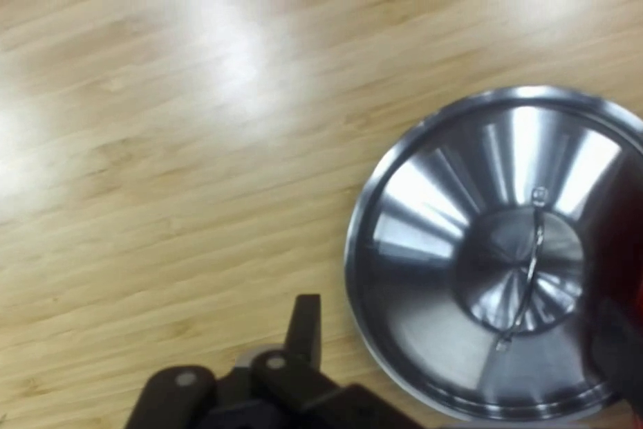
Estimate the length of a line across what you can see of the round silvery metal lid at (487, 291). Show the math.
Real size ≈ 12.1 cm
Endpoints: (450, 414), (549, 87)
Apparent size = sqrt((549 - 450)^2 + (414 - 87)^2) = 342 px
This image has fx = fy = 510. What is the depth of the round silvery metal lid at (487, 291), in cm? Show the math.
Depth = focal length * real size / apparent size = 510 * 12.1 / 342 = 18.0 cm
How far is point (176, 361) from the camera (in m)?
0.202
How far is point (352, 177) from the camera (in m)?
0.178
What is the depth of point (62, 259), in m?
0.193
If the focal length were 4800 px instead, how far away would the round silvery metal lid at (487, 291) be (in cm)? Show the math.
Depth = focal length * real size / apparent size = 4800 * 12.1 / 342 = 169.8 cm
